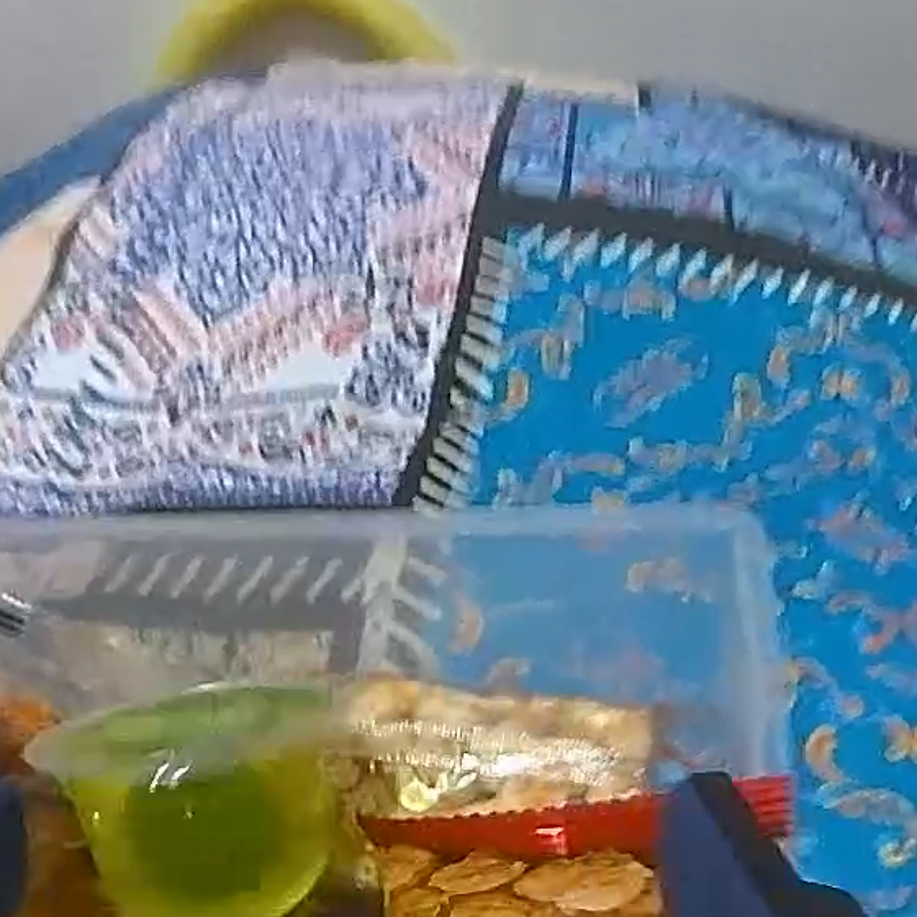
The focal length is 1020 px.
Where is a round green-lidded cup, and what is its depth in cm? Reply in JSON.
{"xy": [205, 798], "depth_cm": 16.2}
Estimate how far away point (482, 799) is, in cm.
18.5
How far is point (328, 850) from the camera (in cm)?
16.7
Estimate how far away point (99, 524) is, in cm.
30.8
